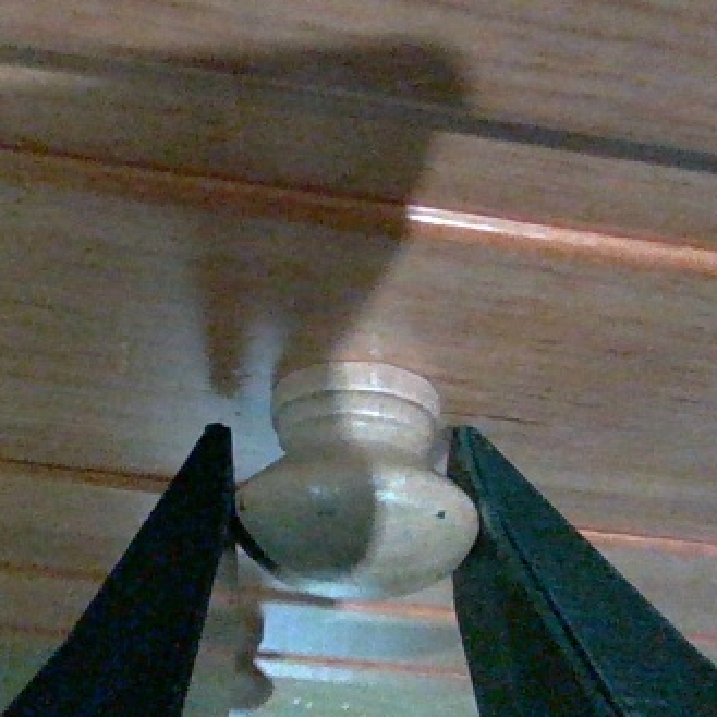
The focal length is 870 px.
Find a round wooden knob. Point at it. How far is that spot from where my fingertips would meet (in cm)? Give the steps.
Where the fingertips would meet: pixel (337, 459), depth ~ 10.2 cm
Round wooden knob: pixel (351, 515), depth ~ 8.1 cm
Ahead = object depth - fingertip depth = 8.1 - 10.2 = -2.1 cm
Right of the fingertips ~ 0.0 cm
Down from the fingertips ~ 0.1 cm
Total distance = sqrt(ahead**2 + right**2 + down**2) = sqrt((-2.1)**2 + 0.0**2 + 0.1**2) = 2.1 cm
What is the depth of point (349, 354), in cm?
9.1
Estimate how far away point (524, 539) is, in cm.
7.7
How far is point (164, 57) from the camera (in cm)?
6.2
